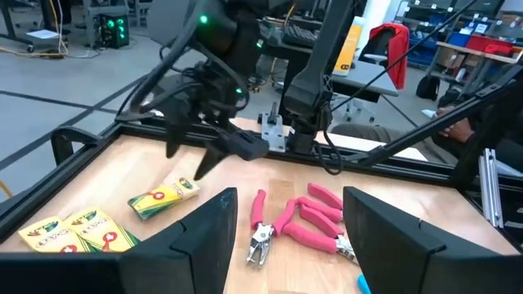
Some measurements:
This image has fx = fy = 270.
- tool-frame planar end effector move to the yellow crayon pack at <155, 201>: left by 16cm, down by 14cm
- lateral correction for the yellow crayon box at <50, 237>: left by 25cm
- forward reach from fingertips to the yellow crayon pack at <155, 201>: 22cm
- the yellow crayon box at <50, 237> forward separation from fingertips along the gripper's axis: 14cm
